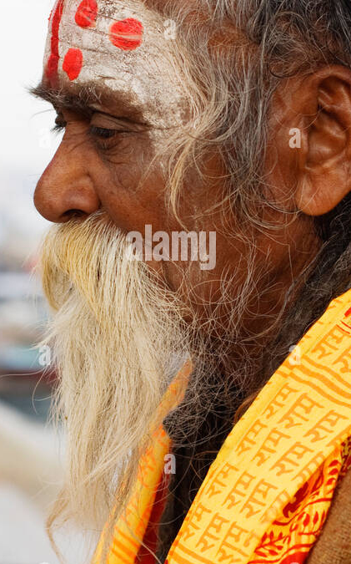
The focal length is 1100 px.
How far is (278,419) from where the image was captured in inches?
66.6

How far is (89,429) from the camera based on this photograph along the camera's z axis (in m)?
2.00

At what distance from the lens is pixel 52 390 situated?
215 centimetres

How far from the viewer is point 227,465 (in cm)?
171

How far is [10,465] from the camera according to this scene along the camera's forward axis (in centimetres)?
989

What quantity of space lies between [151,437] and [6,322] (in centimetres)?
2699

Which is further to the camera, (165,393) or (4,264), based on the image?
(4,264)

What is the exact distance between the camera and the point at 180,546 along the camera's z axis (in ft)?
5.62

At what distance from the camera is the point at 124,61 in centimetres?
188

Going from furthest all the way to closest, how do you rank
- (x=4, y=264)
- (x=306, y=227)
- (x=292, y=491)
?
(x=4, y=264) > (x=306, y=227) > (x=292, y=491)

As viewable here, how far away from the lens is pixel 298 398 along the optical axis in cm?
169

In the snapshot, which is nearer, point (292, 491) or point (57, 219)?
point (292, 491)

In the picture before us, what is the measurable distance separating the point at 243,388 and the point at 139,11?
71 centimetres

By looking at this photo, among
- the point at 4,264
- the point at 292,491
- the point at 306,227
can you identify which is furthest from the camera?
the point at 4,264

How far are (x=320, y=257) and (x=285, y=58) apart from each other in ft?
1.14

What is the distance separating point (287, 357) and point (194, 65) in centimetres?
51

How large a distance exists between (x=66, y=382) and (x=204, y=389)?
0.85 feet

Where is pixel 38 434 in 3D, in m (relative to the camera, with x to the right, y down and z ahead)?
(-1.36, 1.51, 10.94)

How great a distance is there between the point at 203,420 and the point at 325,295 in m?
0.43

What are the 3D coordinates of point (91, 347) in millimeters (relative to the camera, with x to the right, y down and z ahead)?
(-154, 119, 2018)

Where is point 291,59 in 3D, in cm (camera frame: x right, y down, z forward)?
(19, -37, 185)

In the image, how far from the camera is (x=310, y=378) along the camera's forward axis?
67.0 inches
